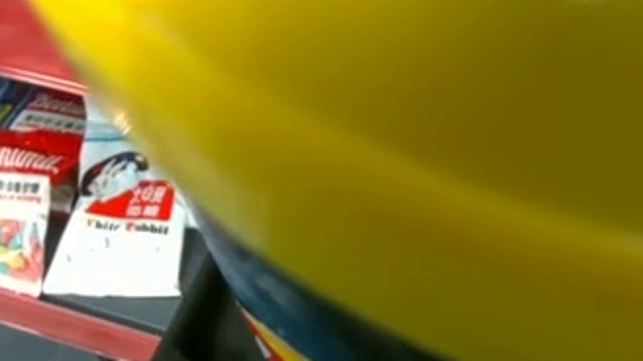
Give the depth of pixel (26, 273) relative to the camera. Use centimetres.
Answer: 63.8 centimetres.
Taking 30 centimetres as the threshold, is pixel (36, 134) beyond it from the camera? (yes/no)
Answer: Yes.
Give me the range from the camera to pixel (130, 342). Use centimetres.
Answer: 62.3 centimetres.
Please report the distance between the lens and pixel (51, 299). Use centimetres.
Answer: 63.3 centimetres.
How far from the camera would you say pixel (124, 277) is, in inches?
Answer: 25.1 inches.
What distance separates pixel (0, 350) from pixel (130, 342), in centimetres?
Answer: 53.4 centimetres.
